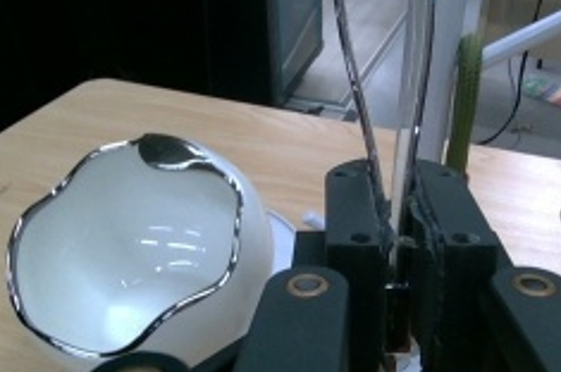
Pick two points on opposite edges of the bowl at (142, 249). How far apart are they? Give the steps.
True size ~ 13.5 cm
Edges: (7, 259), (273, 242)
Size in the image = sqrt((273 - 7)**2 + (259 - 242)**2) = 267 px
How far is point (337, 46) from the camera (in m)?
2.289
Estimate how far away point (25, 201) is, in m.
0.422
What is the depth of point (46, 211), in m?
0.285
